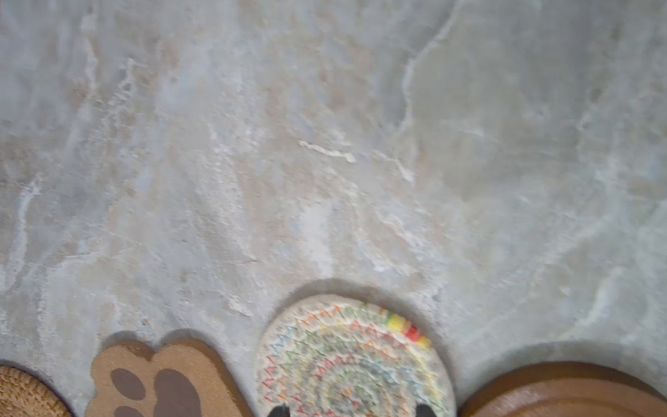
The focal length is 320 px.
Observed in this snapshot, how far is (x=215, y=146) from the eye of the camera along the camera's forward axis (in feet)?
0.543

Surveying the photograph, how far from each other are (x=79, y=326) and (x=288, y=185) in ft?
0.570

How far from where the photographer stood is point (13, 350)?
23.2cm

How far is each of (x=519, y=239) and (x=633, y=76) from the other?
2.65 inches

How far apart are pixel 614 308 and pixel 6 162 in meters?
0.329

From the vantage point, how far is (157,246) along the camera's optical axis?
18.4 centimetres

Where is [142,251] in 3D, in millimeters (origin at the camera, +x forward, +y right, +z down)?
(188, -110, 24)

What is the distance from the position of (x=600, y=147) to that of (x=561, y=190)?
2.0cm

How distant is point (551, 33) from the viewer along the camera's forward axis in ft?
0.401

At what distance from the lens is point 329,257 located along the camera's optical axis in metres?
0.160

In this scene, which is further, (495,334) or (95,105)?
(95,105)

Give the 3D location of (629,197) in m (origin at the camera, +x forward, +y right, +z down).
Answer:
(0.122, 0.117, -0.004)

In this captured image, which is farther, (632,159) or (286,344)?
(286,344)

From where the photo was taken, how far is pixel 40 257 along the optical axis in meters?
0.209

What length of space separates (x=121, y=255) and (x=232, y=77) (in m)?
0.118

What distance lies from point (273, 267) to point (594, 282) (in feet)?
0.484

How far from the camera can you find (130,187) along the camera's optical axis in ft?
0.599

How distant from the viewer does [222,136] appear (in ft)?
0.537

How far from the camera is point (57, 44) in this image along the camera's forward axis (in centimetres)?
17.9

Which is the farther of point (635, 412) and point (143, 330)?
point (143, 330)

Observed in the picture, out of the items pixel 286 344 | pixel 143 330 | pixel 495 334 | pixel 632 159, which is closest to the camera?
pixel 632 159

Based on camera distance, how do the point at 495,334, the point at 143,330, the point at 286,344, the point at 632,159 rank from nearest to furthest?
the point at 632,159
the point at 495,334
the point at 286,344
the point at 143,330

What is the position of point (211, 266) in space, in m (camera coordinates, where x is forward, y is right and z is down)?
(0.178, -0.067, 0.031)
